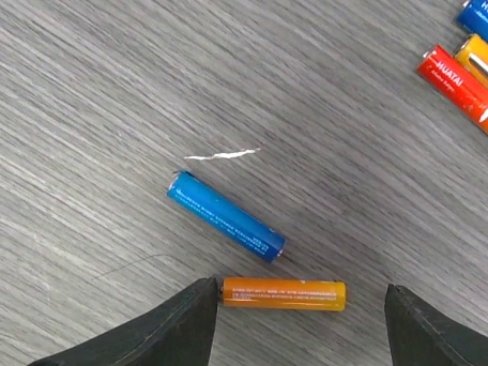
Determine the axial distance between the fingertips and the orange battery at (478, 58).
Along the gripper's pointing direction, the orange battery at (478, 58) lies ahead of the fingertips by 0.050 m.

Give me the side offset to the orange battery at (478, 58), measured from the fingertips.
The lateral offset of the orange battery at (478, 58) from the gripper fingertips is 0.058 m right.

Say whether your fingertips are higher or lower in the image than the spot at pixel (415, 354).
The fingertips are higher in the image.

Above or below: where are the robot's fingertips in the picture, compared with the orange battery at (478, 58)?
In the picture, the robot's fingertips are below the orange battery at (478, 58).

